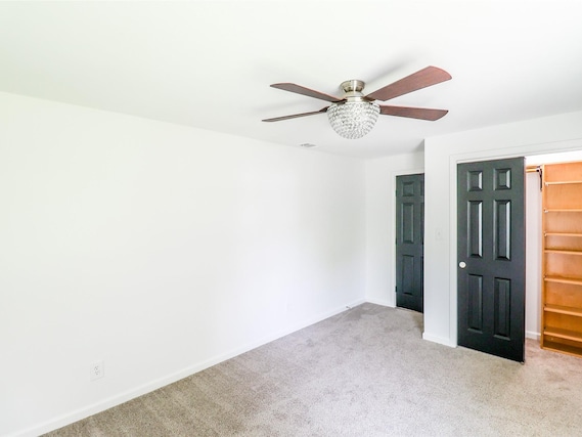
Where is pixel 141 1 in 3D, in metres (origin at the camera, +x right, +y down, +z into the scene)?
(-0.58, -0.84, 1.25)

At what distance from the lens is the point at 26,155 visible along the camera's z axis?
7.22 feet

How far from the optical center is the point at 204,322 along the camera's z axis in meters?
3.10

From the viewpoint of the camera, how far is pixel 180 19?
1.36 m

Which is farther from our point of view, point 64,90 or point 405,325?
point 405,325

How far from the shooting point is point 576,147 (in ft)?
8.57

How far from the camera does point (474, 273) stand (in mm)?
3262

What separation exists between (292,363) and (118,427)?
149 cm

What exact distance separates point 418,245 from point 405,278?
1.83ft

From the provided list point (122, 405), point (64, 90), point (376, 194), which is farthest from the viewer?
point (376, 194)

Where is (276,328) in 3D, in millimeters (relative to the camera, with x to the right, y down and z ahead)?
(-165, 1302, 3765)

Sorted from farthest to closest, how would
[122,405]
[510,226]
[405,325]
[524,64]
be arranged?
[405,325] → [510,226] → [122,405] → [524,64]

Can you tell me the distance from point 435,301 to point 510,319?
73 cm

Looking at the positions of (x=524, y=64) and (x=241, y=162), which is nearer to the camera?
(x=524, y=64)

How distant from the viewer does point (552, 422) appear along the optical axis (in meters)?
2.14

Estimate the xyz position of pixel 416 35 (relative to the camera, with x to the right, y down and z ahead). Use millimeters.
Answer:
(582, -845, 1436)

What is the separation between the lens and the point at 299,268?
4.04 meters

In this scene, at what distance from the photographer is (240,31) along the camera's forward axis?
1430 mm

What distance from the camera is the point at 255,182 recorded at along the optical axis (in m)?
3.52

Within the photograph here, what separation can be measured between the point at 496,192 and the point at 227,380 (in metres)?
3.14

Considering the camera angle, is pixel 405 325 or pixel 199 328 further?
pixel 405 325

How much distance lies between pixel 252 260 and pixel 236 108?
1668 mm

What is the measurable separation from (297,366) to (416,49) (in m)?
2.78
